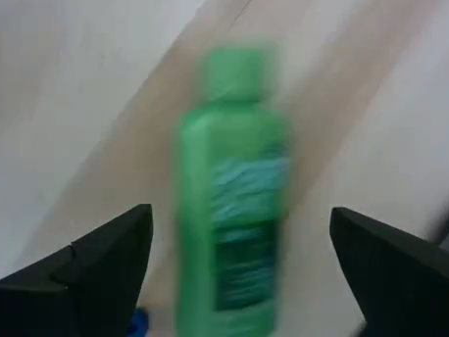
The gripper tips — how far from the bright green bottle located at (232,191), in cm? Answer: roughly 2.3 cm
